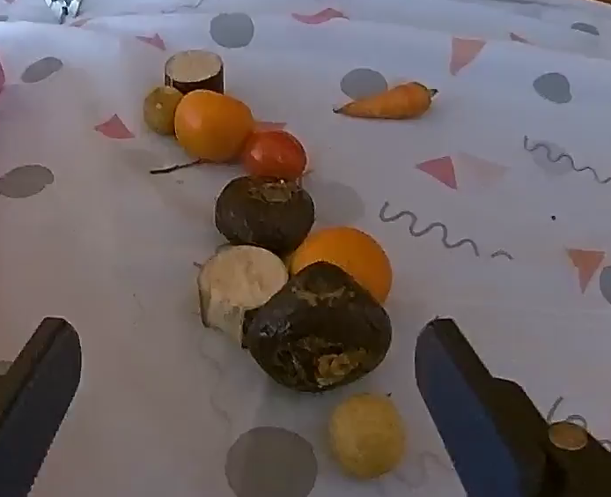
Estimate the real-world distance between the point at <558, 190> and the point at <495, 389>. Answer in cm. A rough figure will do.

around 23 centimeters

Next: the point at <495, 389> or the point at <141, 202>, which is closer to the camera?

the point at <495, 389>

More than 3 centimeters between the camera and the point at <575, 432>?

yes

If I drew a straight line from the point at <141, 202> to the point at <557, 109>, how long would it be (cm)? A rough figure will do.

around 28 centimeters

